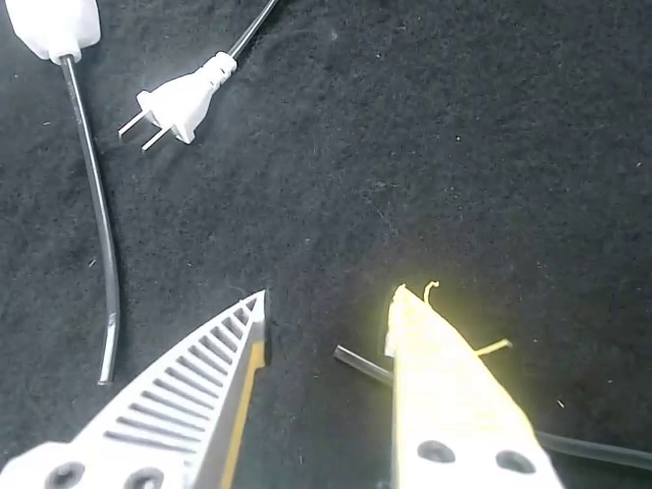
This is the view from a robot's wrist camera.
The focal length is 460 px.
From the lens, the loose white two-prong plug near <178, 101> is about 0.173 meters away.
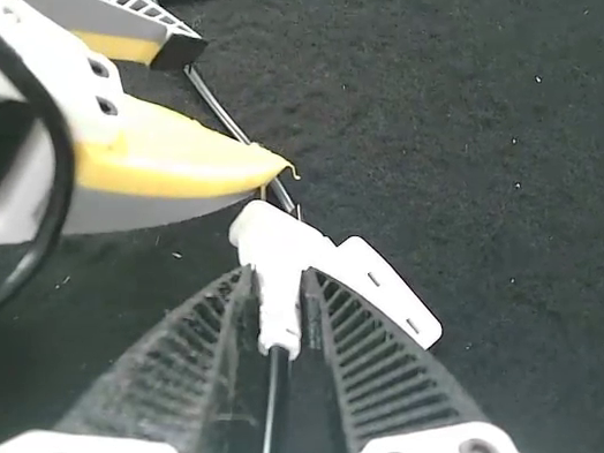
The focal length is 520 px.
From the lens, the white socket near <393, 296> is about 0.189 meters away.
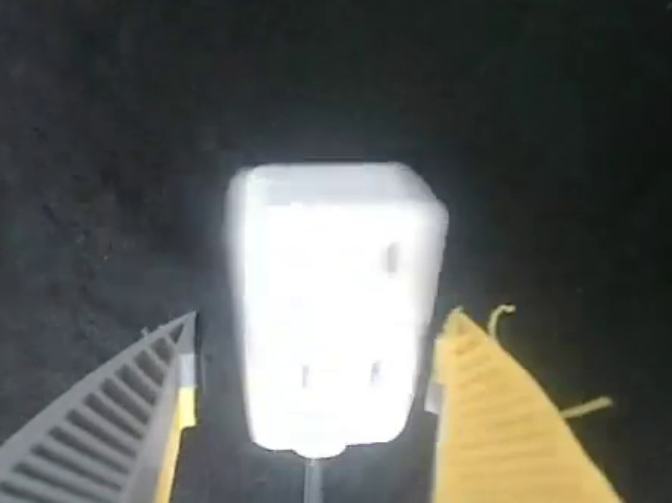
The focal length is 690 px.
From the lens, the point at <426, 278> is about 0.114 meters away.
